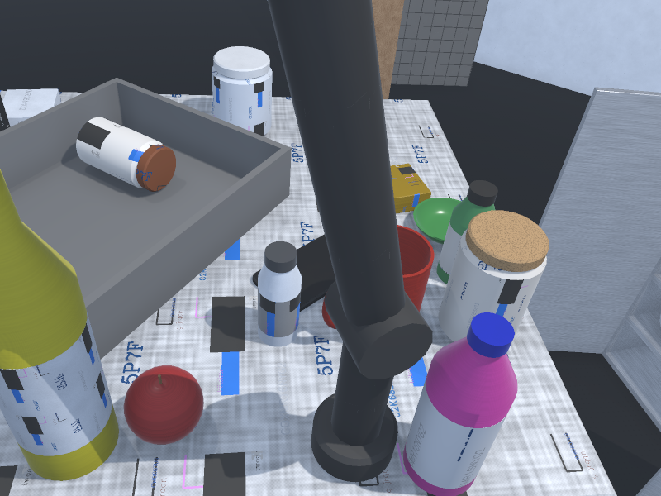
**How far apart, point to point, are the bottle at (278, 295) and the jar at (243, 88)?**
~0.389 m

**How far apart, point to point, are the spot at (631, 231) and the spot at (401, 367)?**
~1.081 m

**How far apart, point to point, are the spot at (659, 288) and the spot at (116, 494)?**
~1.354 m

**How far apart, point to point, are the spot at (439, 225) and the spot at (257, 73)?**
~0.328 m

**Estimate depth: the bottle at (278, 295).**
~0.560 m

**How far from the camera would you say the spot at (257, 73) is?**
~0.830 m

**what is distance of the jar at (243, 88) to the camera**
~0.832 m

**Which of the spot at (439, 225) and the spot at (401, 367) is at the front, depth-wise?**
the spot at (401, 367)

